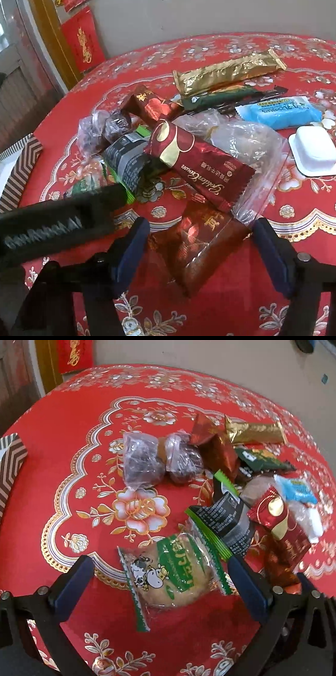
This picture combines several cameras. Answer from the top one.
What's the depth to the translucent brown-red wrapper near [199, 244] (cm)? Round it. 10 cm.
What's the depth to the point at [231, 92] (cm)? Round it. 18 cm.
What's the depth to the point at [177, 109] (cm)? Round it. 20 cm.
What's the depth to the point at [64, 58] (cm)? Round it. 59 cm.
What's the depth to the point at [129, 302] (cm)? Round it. 11 cm.
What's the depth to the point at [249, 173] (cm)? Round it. 11 cm.
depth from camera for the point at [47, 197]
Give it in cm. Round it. 20 cm.
